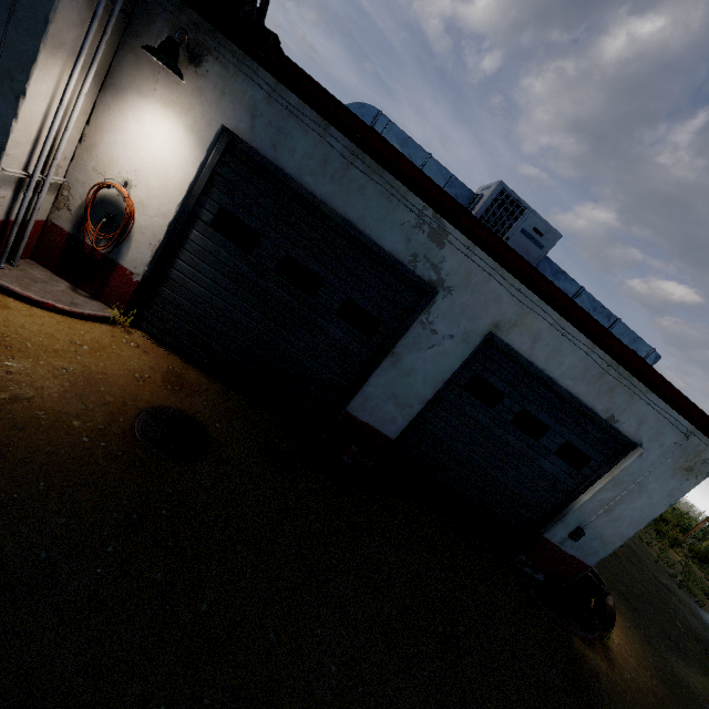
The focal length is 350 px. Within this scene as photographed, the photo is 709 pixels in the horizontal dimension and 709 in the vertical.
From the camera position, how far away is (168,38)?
373 centimetres

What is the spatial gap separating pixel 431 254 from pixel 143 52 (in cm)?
429

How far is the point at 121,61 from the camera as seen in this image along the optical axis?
14.0ft

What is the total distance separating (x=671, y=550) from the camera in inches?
952

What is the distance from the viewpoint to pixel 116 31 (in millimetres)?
4086

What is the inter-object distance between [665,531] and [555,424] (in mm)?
27613

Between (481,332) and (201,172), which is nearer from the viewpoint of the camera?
(201,172)

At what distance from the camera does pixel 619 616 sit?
8688 millimetres

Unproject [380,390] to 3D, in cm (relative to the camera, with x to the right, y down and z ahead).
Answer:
(42, 58, 571)

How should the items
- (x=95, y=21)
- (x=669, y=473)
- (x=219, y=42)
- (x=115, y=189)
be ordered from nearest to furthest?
(x=95, y=21), (x=219, y=42), (x=115, y=189), (x=669, y=473)

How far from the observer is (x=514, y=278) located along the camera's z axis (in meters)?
5.13

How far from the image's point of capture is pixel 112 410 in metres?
4.05

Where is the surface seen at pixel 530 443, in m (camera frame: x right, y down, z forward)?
(3.10, 1.57, 6.26)

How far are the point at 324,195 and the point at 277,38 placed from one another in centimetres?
183

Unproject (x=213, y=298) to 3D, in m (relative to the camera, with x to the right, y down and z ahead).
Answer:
(-2.14, -0.85, 5.38)

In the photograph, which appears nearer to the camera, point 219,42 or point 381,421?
point 219,42

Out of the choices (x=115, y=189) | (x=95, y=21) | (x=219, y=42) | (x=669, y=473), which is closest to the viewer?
(x=95, y=21)

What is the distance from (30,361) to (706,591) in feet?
99.8

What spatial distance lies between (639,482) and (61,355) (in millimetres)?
9121

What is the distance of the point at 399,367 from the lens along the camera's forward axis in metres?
5.58

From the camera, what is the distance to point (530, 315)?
17.4ft

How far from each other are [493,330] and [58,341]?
5.82 metres

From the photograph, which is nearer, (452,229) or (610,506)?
(452,229)
